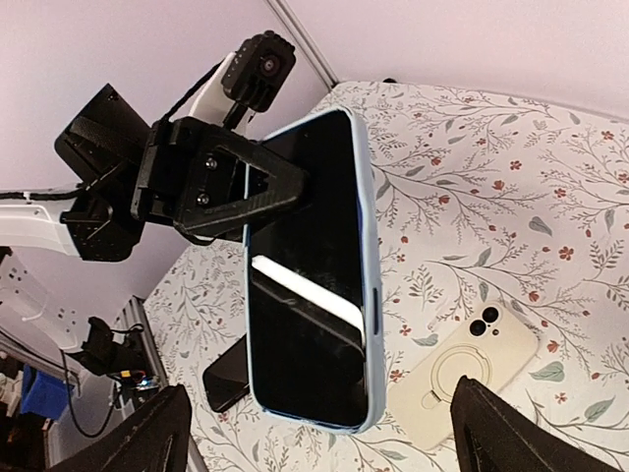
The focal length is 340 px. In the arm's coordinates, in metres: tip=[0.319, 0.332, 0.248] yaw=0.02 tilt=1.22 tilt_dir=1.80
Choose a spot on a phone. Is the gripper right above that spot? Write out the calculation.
Phone: at (313, 307)
Spot straight below the gripper: (366, 420)
Error right in the picture ≈ -0.013 m
Error up in the picture ≈ 0.047 m
Picture right, in the arm's axes = (cos(yaw), sin(yaw)) = (cos(0.02), sin(0.02)) = (1.000, 0.020)
Picture up, in the arm's axes = (-sin(yaw), cos(yaw)) = (-0.020, 1.000)
Move = error right * picture right + error up * picture up = -0.013 * (1.000, 0.020) + 0.047 * (-0.020, 1.000) = (-0.014, 0.047) m
New position = tip + move = (0.319, 0.332) + (-0.014, 0.047) = (0.305, 0.379) m
Distance to move = sqrt((-0.014)^2 + 0.047^2) = 0.049 m
Lined up (within 0.02 m)? 0.049 >= 0.02, so no
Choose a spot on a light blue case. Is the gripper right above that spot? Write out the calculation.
Light blue case: at (371, 282)
Spot straight below the gripper: (366, 420)
Error right in the picture ≈ 0.016 m
Error up in the picture ≈ 0.048 m
Picture right, in the arm's axes = (cos(yaw), sin(yaw)) = (cos(0.02), sin(0.02)) = (1.000, 0.020)
Picture up, in the arm's axes = (-sin(yaw), cos(yaw)) = (-0.020, 1.000)
Move = error right * picture right + error up * picture up = 0.016 * (1.000, 0.020) + 0.048 * (-0.020, 1.000) = (0.015, 0.048) m
New position = tip + move = (0.319, 0.332) + (0.015, 0.048) = (0.334, 0.380) m
Distance to move = sqrt(0.015^2 + 0.048^2) = 0.050 m
Lined up (within 0.02 m)? 0.050 >= 0.02, so no
